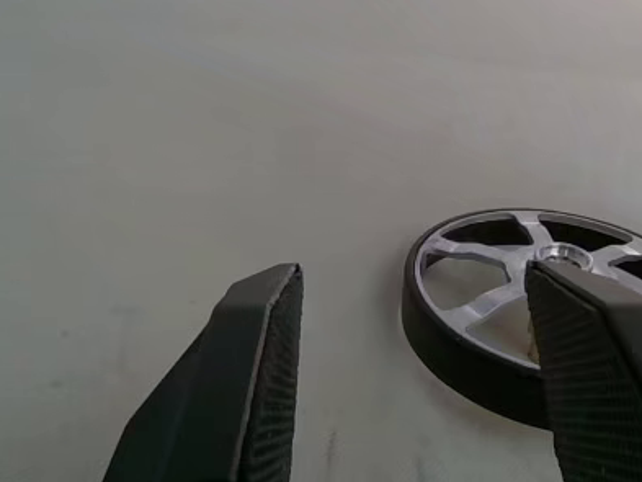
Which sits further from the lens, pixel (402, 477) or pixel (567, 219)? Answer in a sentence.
That would be pixel (567, 219).
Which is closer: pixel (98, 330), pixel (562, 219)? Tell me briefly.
Closer: pixel (98, 330)
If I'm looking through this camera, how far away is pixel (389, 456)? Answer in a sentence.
I'd estimate 161mm.
